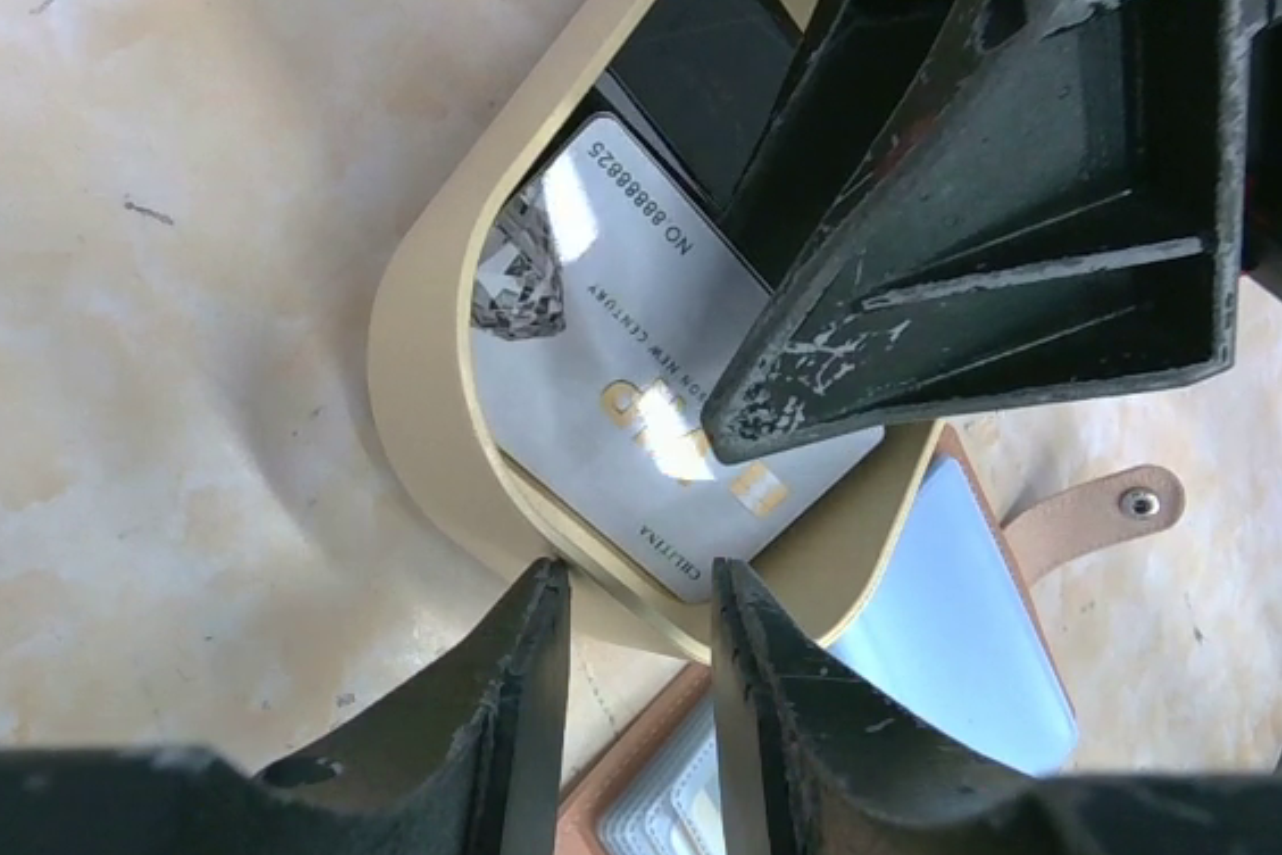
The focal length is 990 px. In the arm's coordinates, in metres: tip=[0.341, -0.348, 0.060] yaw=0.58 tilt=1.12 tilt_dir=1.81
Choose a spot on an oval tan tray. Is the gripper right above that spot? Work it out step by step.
Oval tan tray: at (478, 496)
Where the gripper would land: (627, 585)
Offset right in the picture ≈ -0.022 m
Offset up in the picture ≈ 0.013 m
Picture right, in the arm's axes = (cos(yaw), sin(yaw)) = (cos(0.58), sin(0.58)) = (0.836, 0.548)
Picture up, in the arm's axes = (-sin(yaw), cos(yaw)) = (-0.548, 0.836)
Move = offset right × picture right + offset up × picture up = -0.022 × (0.836, 0.548) + 0.013 × (-0.548, 0.836) = (-0.026, -0.001) m
Target = tip + move = (0.341, -0.348) + (-0.026, -0.001) = (0.315, -0.349) m
Length of the move = √((-0.026)² + (-0.001)²) = 0.026 m
Lined up (within 0.02 m)? 0.026 ≥ 0.02, so no
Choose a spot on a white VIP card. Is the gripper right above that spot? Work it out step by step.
White VIP card: at (619, 296)
Where the gripper would land: (627, 585)
Offset right in the picture ≈ 0.005 m
Offset up in the picture ≈ 0.050 m
Picture right, in the arm's axes = (cos(yaw), sin(yaw)) = (cos(0.58), sin(0.58)) = (0.836, 0.548)
Picture up, in the arm's axes = (-sin(yaw), cos(yaw)) = (-0.548, 0.836)
Move = offset right × picture right + offset up × picture up = 0.005 × (0.836, 0.548) + 0.050 × (-0.548, 0.836) = (-0.023, 0.045) m
Target = tip + move = (0.341, -0.348) + (-0.023, 0.045) = (0.318, -0.303) m
Length of the move = √((-0.023)² + 0.045²) = 0.051 m
Lined up (within 0.02 m)? 0.051 ≥ 0.02, so no
